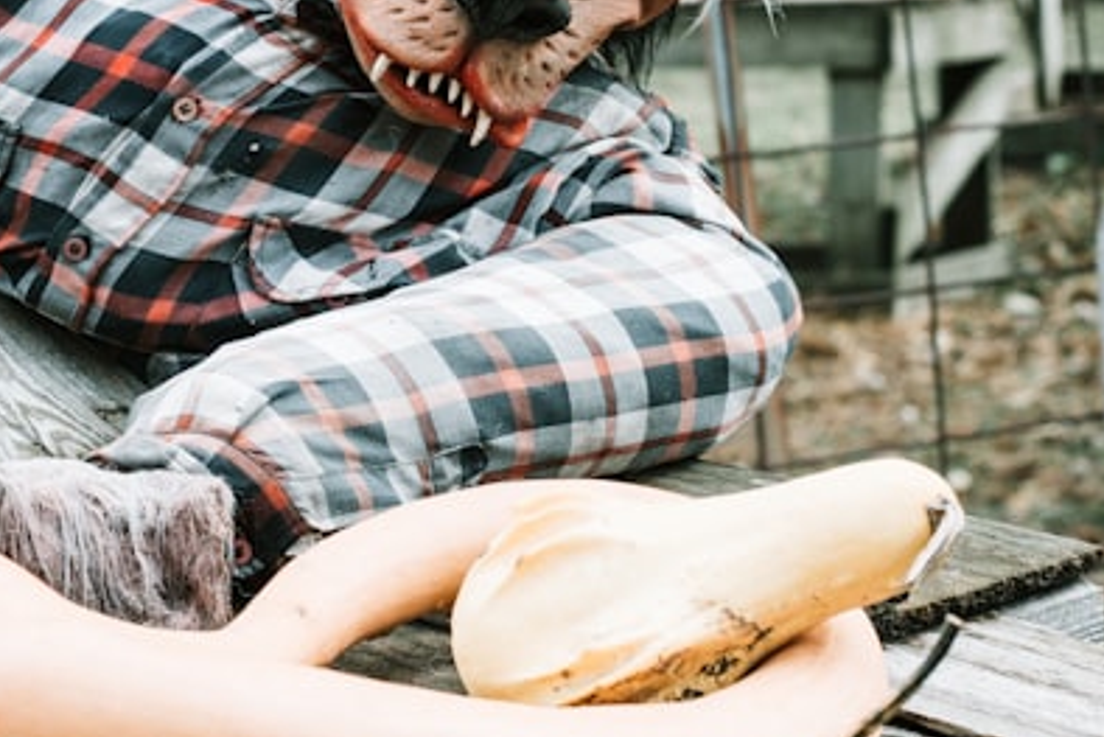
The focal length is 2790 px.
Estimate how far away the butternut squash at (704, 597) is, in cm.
193.8
